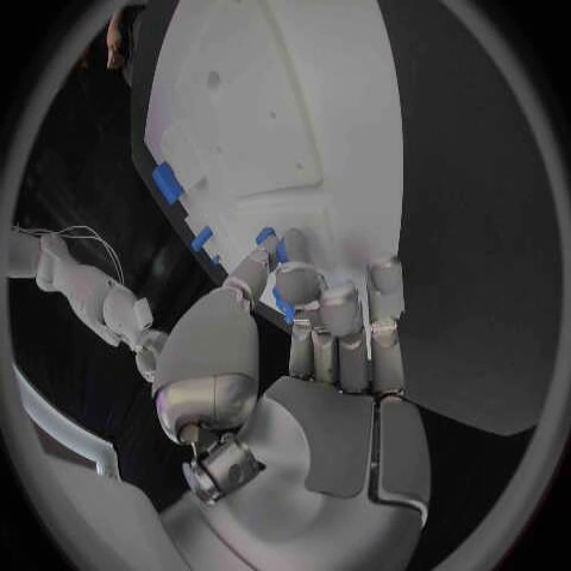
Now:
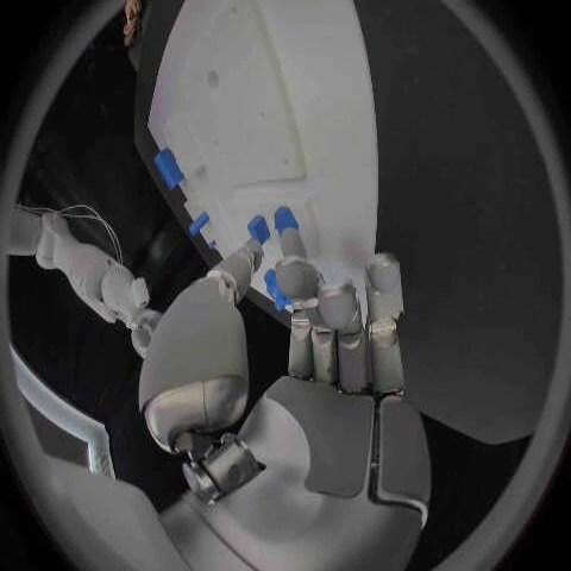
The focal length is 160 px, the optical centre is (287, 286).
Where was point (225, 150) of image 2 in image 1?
[228, 158]
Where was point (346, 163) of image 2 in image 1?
[368, 166]
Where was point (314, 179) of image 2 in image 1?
[331, 184]
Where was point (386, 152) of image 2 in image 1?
[410, 154]
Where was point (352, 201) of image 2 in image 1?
[374, 207]
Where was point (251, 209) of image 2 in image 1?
[259, 221]
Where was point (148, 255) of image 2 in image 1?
[149, 274]
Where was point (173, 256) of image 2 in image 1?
[175, 272]
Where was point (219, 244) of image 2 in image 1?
[224, 258]
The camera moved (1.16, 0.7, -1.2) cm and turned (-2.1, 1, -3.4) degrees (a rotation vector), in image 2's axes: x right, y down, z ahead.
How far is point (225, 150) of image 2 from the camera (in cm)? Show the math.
Match in image 1: (228, 158)
Lens distortion: too large to triangulate
Depth by eye ~ 13.2 cm
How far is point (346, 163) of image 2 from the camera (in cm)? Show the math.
Match in image 1: (368, 166)
Lens distortion: too large to triangulate
Depth by eye ~ 8.9 cm
